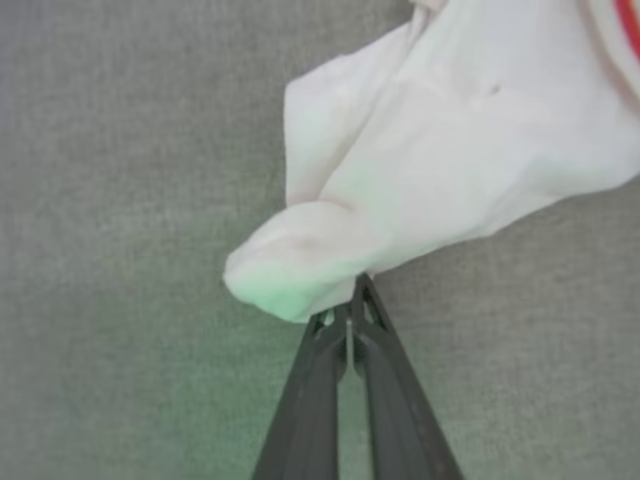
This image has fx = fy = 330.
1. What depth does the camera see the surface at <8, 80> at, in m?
0.144 m.
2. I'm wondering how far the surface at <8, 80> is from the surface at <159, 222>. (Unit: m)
0.101 m.
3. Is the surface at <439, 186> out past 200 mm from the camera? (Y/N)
N.
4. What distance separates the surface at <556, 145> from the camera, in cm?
8.0 cm.
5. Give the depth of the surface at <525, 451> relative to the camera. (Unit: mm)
98 mm.
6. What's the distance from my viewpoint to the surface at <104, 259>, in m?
0.128 m.
